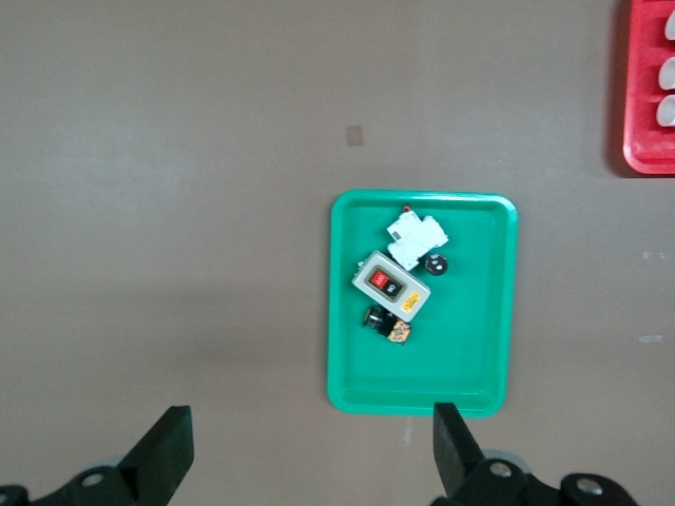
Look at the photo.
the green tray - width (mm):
263
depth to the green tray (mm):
622
